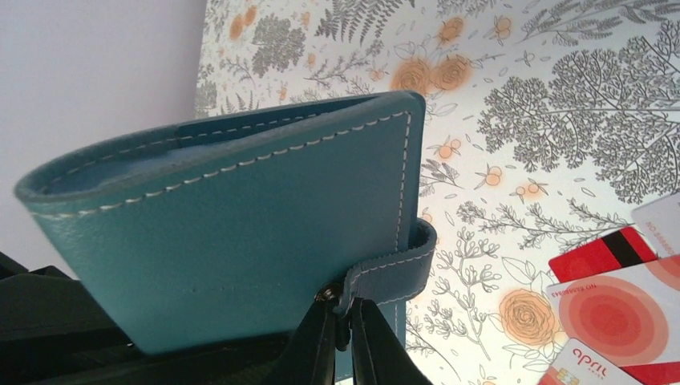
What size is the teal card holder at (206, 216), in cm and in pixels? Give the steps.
Actual size ≈ 7.6 cm
Edges: (55, 247), (415, 215)
Size in the image = √((415 − 55)² + (247 − 215)²) = 361 px
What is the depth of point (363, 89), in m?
0.363
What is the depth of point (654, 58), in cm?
20.7
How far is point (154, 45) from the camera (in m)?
0.622
